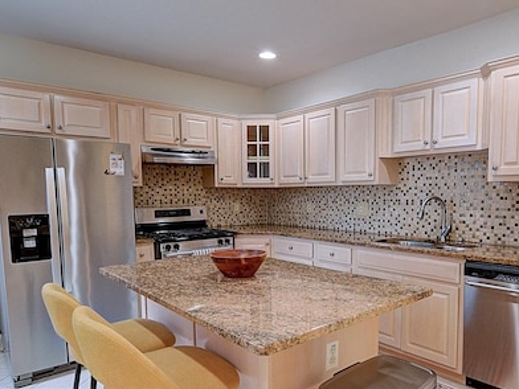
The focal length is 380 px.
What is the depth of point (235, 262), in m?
1.843
